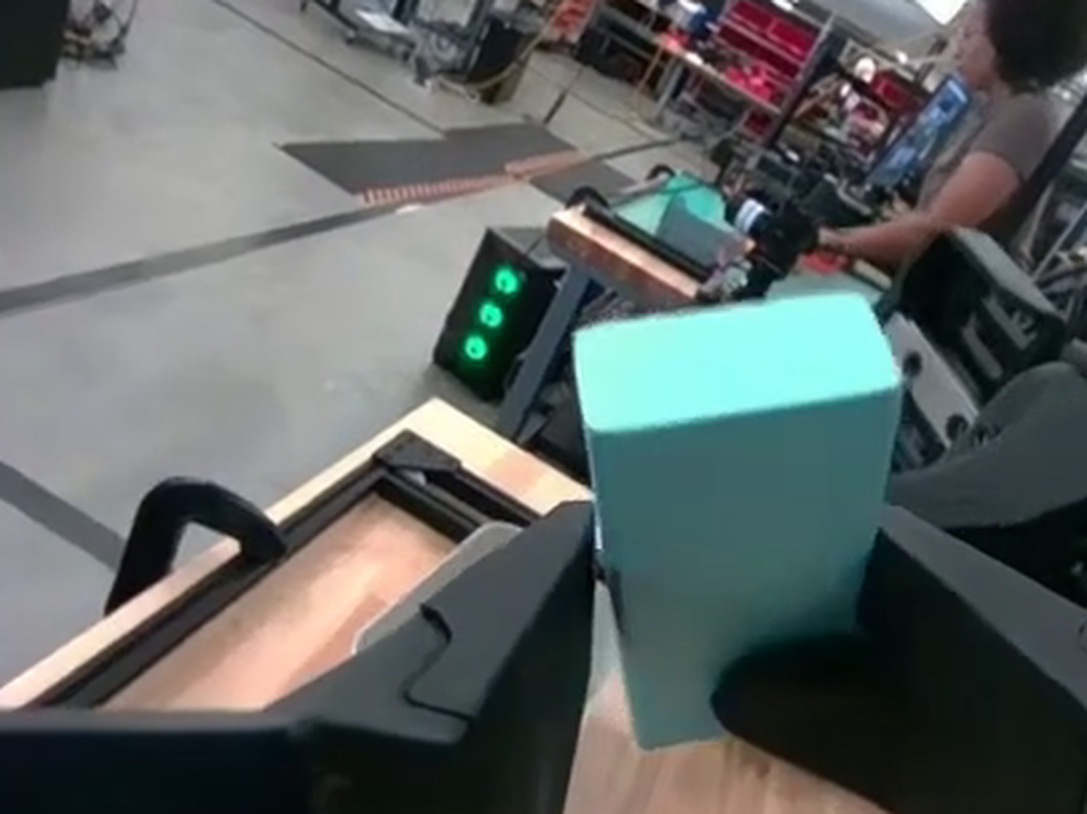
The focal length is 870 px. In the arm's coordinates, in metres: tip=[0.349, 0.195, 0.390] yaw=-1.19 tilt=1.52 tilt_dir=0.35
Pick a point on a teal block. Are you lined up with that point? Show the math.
Teal block: pixel (734, 467)
Going straight down, the gripper lands at: (660, 679)
Error right in the image ≈ -0.012 m, after correcting for the viewing angle (in raw pixels, the point is right of the landing spot)
Error up in the image ≈ -0.018 m, after correcting for the viewing angle (in raw pixels, the point is above the landing spot)
Image right, in the arm's axes = (cos(yaw), sin(yaw)) = (cos(-1.19), sin(-1.19)) = (0.372, -0.928)
Image up, in the arm's axes = (-sin(yaw), cos(yaw)) = (0.928, 0.372)
Move = error right × image right + error up × image up = -0.012 × (0.372, -0.928) + (-0.018) × (0.928, 0.372) = (-0.021, 0.004) m
New position = tip + move = (0.349, 0.195) + (-0.021, 0.004) = (0.328, 0.199) m
Distance to move = √((-0.021)² + 0.004²) = 0.021 m
Lined up (within 0.02 m)? 0.021 ≥ 0.02, so no
